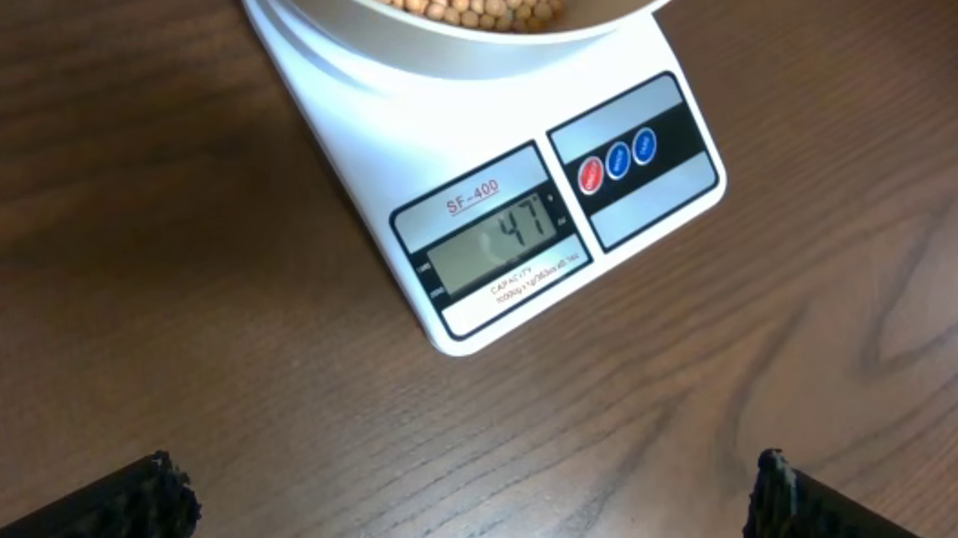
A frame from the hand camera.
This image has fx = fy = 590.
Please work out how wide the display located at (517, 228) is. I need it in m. about 0.019 meters
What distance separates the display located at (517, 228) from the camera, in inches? about 9.1 inches
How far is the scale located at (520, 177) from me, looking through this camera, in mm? about 232 millimeters
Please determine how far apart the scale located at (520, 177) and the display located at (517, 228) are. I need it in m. about 0.020 meters
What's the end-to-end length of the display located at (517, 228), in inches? about 2.0 inches
